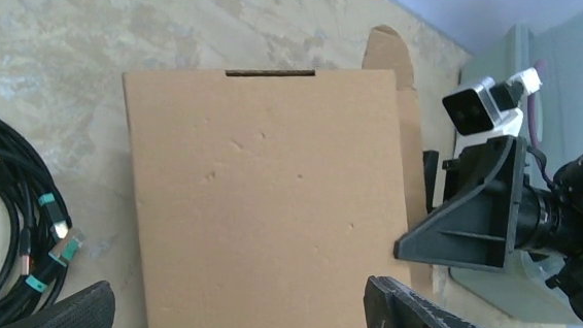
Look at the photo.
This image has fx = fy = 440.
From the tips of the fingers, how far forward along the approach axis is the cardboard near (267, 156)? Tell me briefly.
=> About 13.0 cm.
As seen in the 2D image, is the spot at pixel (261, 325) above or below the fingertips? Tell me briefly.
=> In the 2D image, the spot at pixel (261, 325) is below the fingertips.
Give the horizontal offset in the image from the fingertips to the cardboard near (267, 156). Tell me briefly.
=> 0.7 cm right, approximately.
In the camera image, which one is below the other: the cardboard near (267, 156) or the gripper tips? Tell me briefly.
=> The gripper tips appear below the cardboard near (267, 156) in the camera image.
